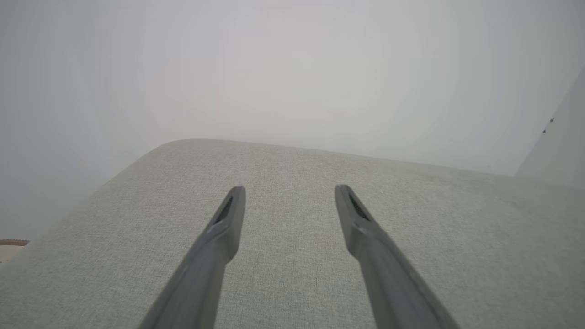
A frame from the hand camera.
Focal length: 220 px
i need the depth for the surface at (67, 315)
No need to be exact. about 0.18 metres
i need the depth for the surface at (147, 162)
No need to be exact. about 0.42 metres
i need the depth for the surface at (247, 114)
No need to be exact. about 0.66 metres
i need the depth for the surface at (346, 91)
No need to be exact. about 0.61 metres
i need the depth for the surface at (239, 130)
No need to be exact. about 0.68 metres
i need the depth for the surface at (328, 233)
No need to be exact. about 0.28 metres
